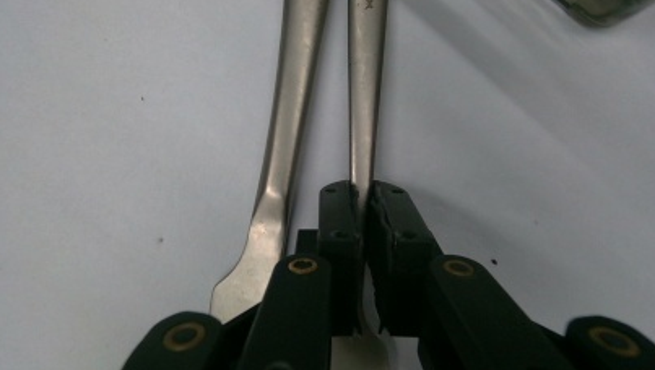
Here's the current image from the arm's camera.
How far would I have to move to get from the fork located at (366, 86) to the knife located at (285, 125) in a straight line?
2.9 centimeters
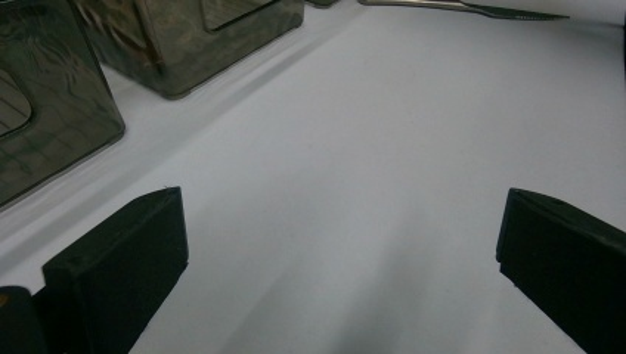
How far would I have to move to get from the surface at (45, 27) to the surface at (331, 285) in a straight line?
15.6 centimeters
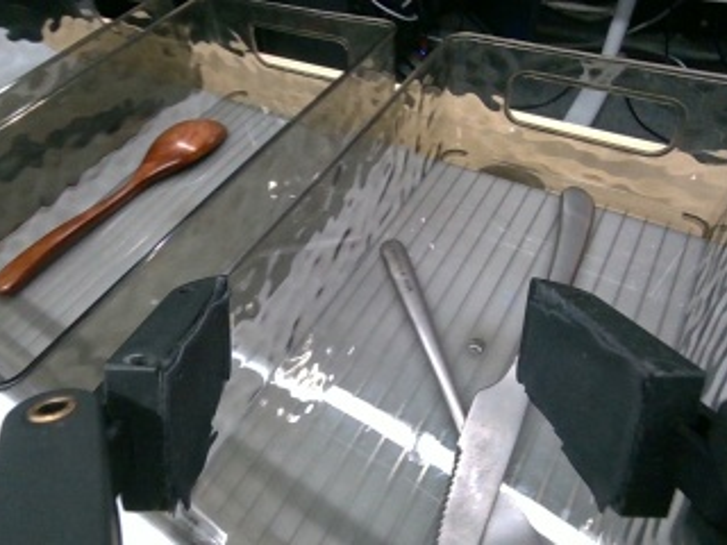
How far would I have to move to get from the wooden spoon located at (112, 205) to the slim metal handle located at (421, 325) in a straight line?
21.4 centimeters
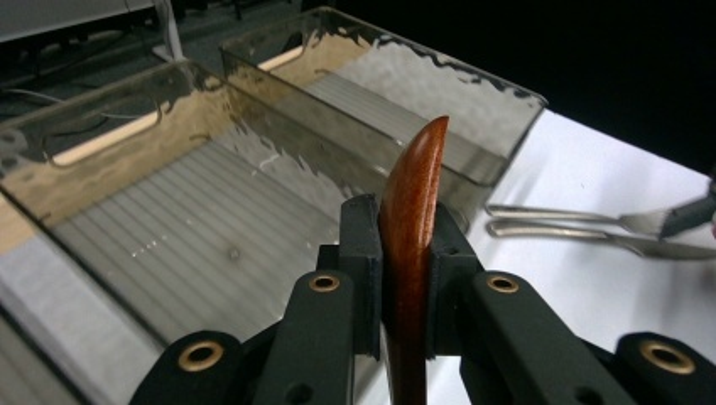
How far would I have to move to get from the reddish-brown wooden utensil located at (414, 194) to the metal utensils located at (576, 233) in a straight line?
29.8 centimeters
